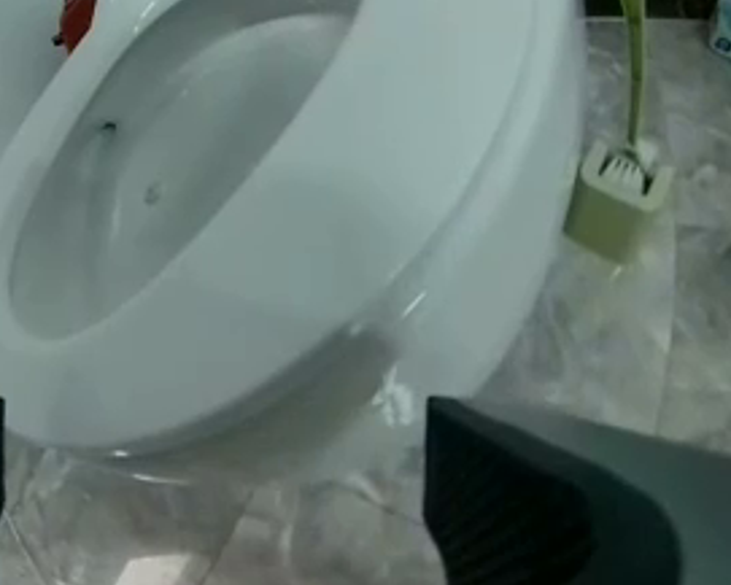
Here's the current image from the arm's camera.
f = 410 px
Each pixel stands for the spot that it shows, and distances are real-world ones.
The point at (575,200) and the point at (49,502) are 88.3cm apart.
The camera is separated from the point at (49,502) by 53.9cm.
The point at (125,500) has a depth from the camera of 52.3cm.
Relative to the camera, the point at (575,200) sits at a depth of 46.7cm.
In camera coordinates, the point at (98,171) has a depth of 29.4cm.
